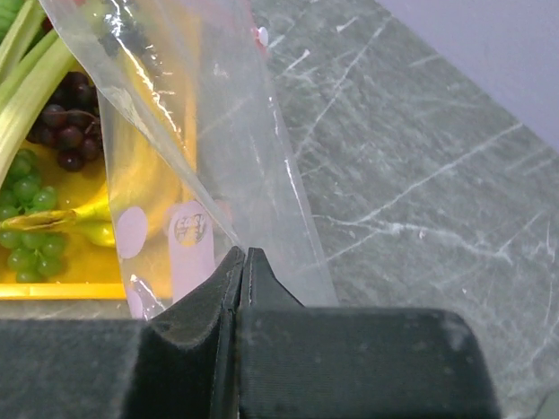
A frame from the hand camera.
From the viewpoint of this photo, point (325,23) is 54.4 centimetres away.
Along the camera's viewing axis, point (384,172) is 47.7 centimetres out.
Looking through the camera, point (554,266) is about 48.4 centimetres away.
